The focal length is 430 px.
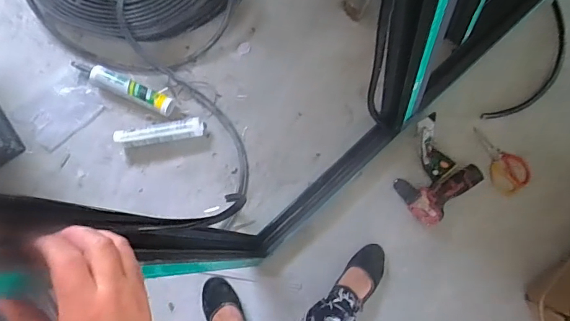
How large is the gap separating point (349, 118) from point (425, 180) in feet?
0.85

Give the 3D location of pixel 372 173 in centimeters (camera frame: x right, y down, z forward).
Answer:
(23.8, 3.4, 114.4)

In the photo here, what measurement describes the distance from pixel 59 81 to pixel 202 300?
0.70m

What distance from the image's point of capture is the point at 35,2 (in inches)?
45.06

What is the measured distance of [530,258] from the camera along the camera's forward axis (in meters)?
1.11

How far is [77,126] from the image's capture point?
1.17 metres

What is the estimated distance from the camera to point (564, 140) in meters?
1.20

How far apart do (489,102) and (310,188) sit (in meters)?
0.53

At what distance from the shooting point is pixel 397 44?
0.73 m

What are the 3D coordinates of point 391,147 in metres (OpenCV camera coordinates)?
(0.285, -0.036, 1.129)

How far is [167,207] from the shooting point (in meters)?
1.17

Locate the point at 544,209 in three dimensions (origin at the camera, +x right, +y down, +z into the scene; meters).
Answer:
(0.696, 0.131, 1.115)

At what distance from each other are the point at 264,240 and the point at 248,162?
0.730 feet

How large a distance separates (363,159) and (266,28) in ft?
1.48

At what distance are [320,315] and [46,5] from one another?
105.8 cm

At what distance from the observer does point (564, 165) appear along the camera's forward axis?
1141 mm

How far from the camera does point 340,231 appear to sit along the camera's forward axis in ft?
3.81

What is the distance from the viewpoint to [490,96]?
112.0 cm
